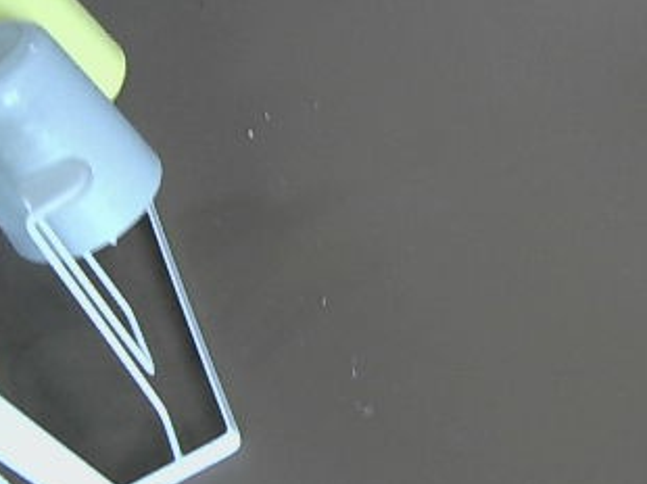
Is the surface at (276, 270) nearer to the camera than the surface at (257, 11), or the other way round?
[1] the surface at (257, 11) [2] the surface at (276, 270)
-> 2
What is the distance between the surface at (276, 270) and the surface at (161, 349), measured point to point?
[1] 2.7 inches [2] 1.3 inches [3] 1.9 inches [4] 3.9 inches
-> 1
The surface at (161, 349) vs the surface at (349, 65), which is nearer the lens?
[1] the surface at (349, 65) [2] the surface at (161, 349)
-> 2
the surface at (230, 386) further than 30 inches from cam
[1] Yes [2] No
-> 2
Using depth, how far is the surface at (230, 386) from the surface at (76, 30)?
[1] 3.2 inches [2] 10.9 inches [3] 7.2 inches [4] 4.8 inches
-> 3
